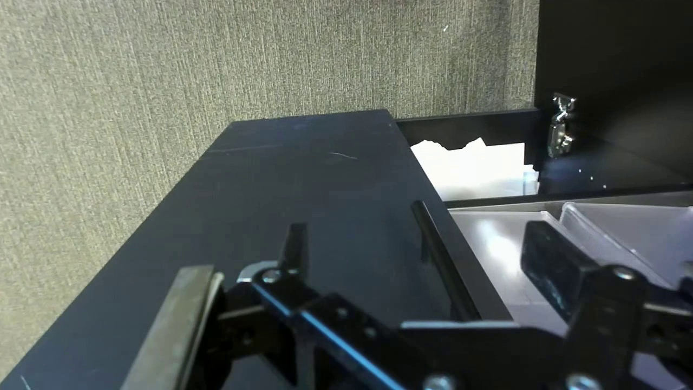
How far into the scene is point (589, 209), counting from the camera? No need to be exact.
~0.43 meters

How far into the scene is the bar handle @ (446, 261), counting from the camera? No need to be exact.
~0.25 meters

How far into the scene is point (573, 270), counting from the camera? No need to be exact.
~0.13 meters

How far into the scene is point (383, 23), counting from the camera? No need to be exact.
~0.79 meters

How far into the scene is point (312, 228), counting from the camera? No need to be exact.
~0.36 meters

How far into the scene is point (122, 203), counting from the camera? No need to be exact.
~0.96 meters

